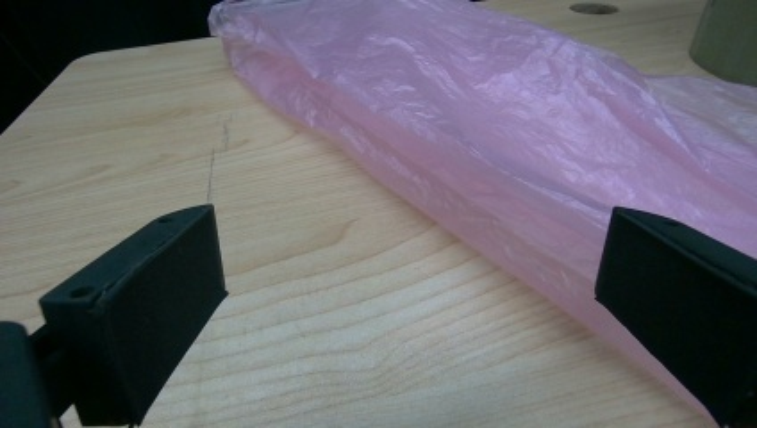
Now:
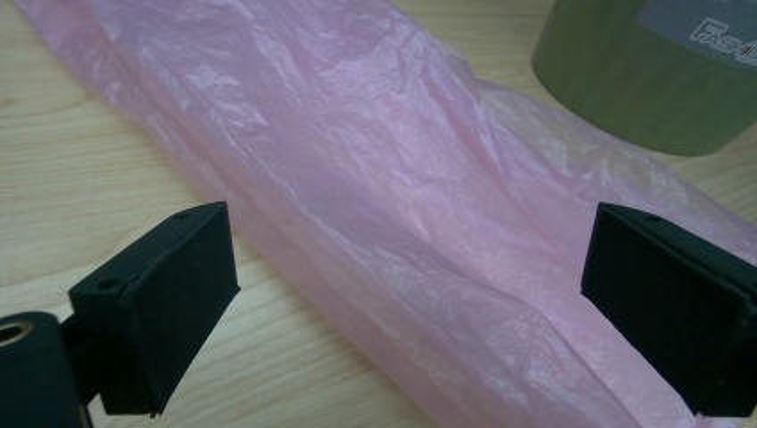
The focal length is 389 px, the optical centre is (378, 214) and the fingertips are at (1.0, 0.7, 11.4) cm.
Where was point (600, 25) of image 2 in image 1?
out of view
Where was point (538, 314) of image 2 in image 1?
out of view
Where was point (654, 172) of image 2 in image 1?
out of view
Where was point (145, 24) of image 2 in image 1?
[336, 62]
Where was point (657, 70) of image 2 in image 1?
out of view
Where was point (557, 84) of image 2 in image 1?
[732, 69]
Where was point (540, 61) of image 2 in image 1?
[701, 52]
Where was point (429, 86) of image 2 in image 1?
[585, 86]
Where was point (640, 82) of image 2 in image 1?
out of view
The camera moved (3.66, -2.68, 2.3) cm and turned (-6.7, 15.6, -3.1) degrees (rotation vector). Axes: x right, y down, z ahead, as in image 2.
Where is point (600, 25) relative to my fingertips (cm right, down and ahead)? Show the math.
Match in image 1: out of view, so can't triangulate
Depth by eye ≈ 24.8 cm
Right of the camera ≈ 14.3 cm
Down from the camera ≈ -12.2 cm
Offset = (right, down, depth) - fingertips = (14.3, -12.2, 24.8) - (1.0, 0.7, 11.4) = (13.3, -12.9, 13.4) cm
Between the fingers? no
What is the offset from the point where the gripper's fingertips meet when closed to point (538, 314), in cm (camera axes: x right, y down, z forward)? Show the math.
Match in image 1: out of view, so can't triangulate
Depth by eye ≈ 15.9 cm
Right of the camera = (x - centre x) × depth / focal length = (538 - 378) × 15.9 / 389 = 6.5 cm
Down from the camera = (y - centre y) × depth / focal length = (314 - 214) × 15.9 / 389 = 4.1 cm
Offset = (right, down, depth) - fingertips = (6.5, 4.1, 15.9) - (1.0, 0.7, 11.4) = (5.5, 3.4, 4.5) cm
Between the fingers? no
